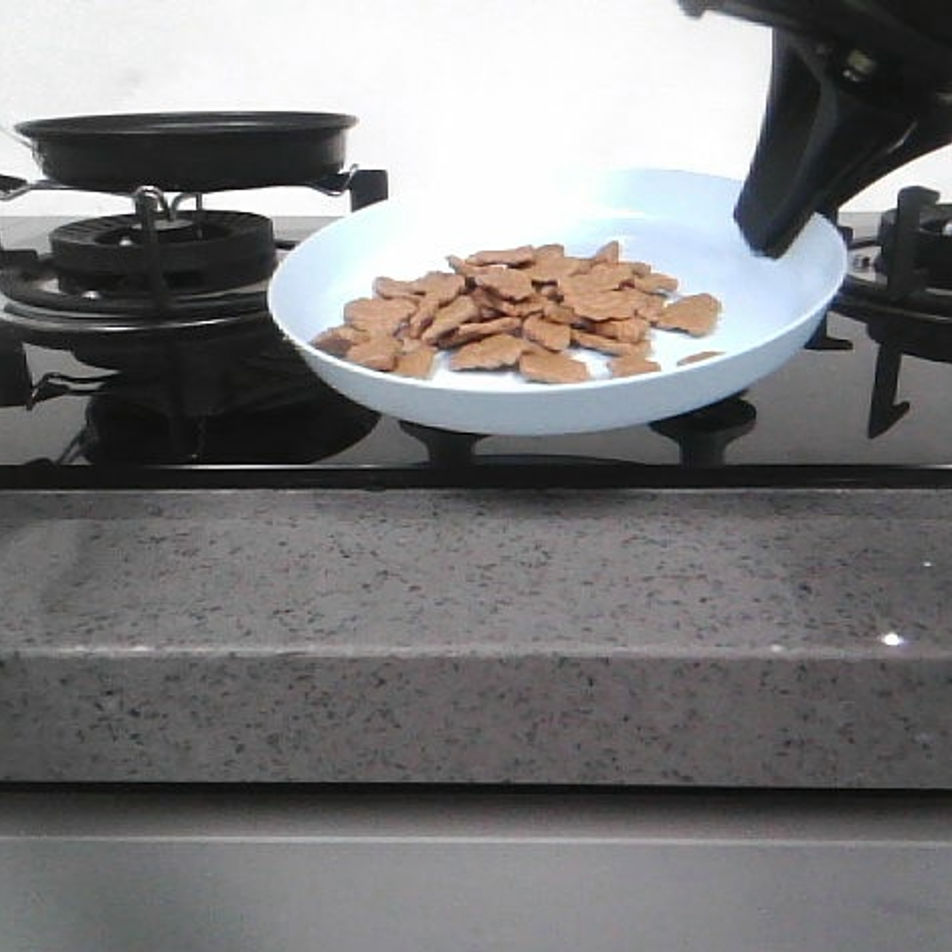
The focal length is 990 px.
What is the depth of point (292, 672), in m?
0.235
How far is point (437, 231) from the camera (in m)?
0.394
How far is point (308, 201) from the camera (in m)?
0.787
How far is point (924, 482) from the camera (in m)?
0.311
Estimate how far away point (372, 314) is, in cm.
31.5
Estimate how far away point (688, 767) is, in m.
0.245
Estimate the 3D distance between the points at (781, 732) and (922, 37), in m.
0.197
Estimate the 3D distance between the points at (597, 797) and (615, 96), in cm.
60.4
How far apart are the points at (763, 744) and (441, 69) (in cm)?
64.5
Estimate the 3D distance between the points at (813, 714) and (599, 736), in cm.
5.2
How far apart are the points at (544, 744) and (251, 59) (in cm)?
67.6
